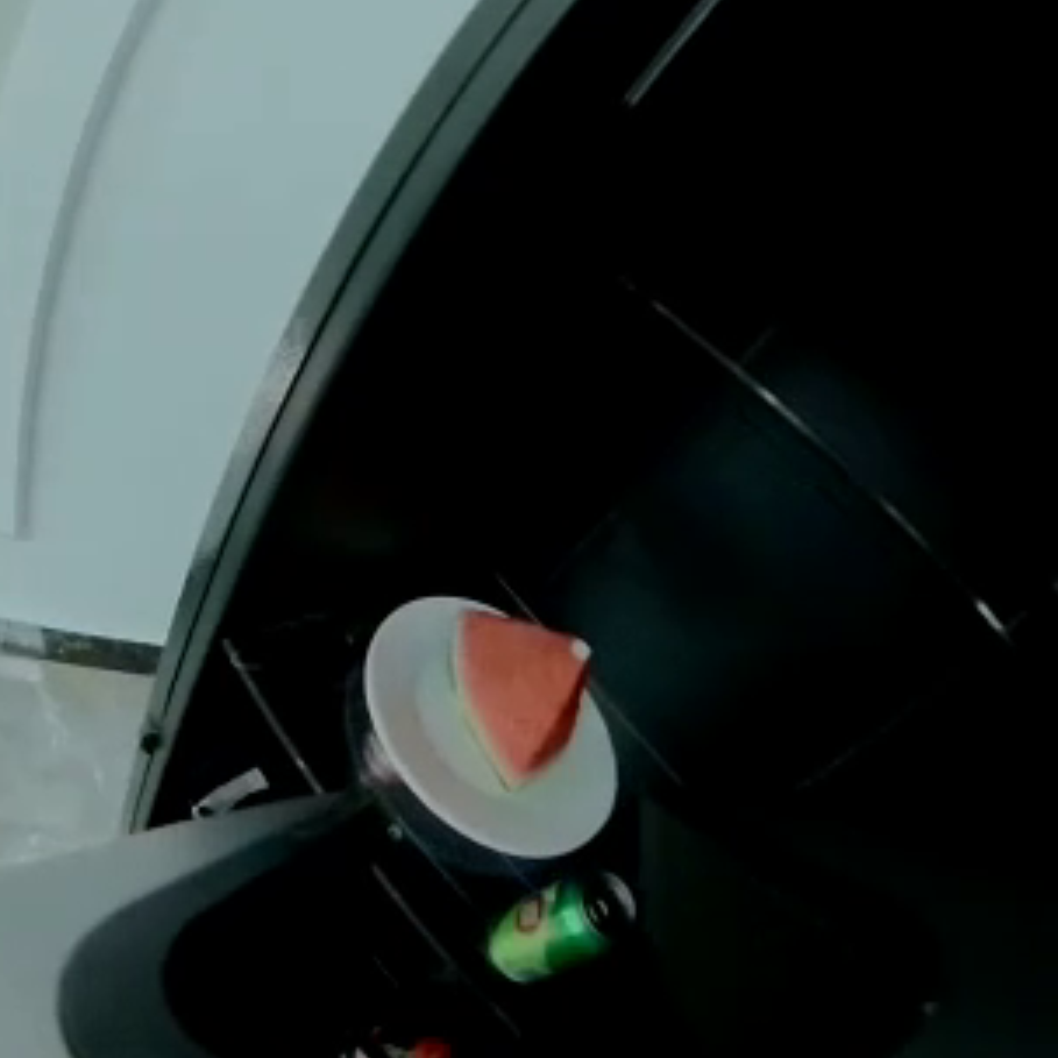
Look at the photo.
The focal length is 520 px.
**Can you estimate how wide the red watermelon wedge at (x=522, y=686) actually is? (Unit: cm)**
5.9 centimeters

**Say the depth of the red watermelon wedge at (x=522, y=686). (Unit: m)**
0.249 meters

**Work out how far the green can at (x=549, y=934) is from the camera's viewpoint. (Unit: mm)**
334 millimeters

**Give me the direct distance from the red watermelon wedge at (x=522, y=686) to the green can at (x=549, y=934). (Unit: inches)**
9.3 inches

